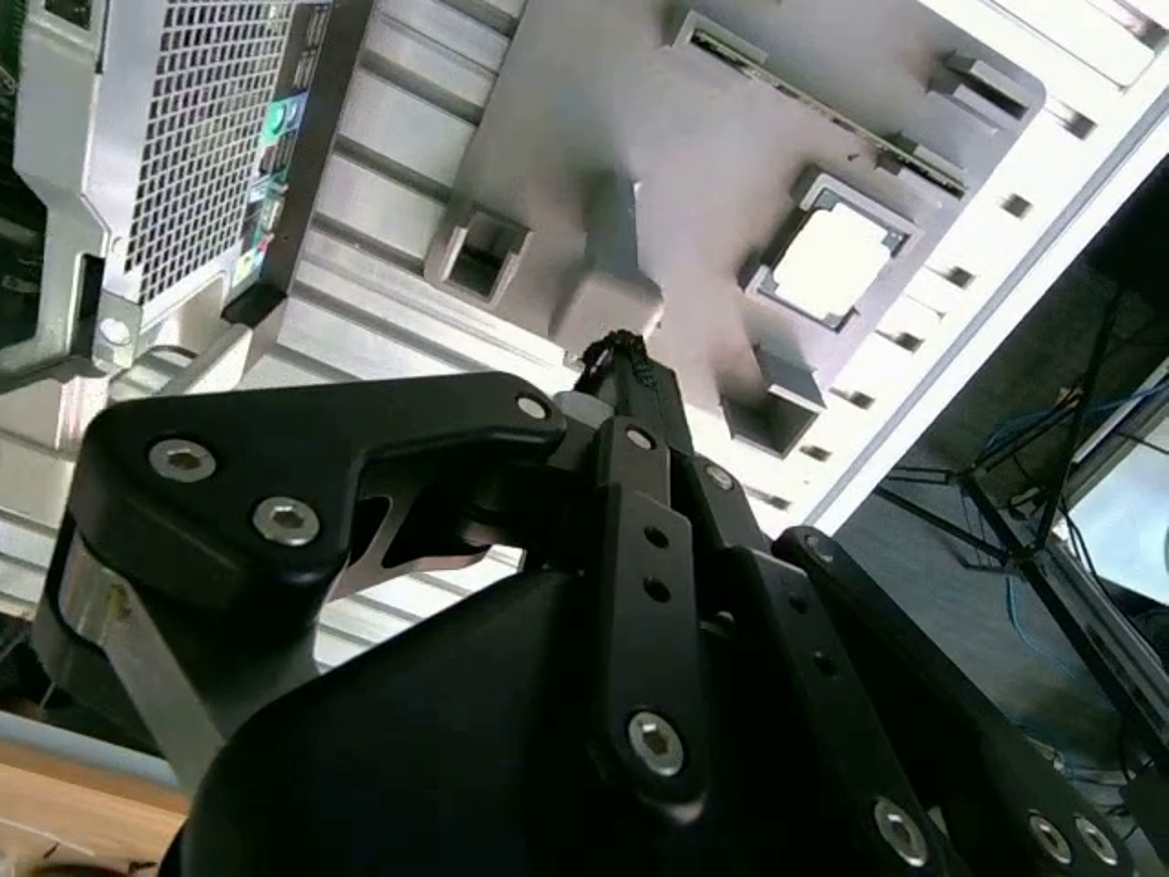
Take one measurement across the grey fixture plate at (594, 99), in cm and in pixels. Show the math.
Physical size ~ 21.6 cm
Edges: (504, 67), (925, 257)
Apparent size = sqrt((925 - 504)**2 + (257 - 67)**2) = 462 px
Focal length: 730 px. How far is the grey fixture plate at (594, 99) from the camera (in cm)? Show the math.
Distance from the camera = focal length * physical size / apparent size = 730 * 21.6 / 462 = 34.1 cm
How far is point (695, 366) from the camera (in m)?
0.384
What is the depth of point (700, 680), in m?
0.075
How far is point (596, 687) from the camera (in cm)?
6.9
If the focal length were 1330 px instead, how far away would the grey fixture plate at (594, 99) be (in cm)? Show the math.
Distance from the camera = focal length * physical size / apparent size = 1330 * 21.6 / 462 = 62.2 cm
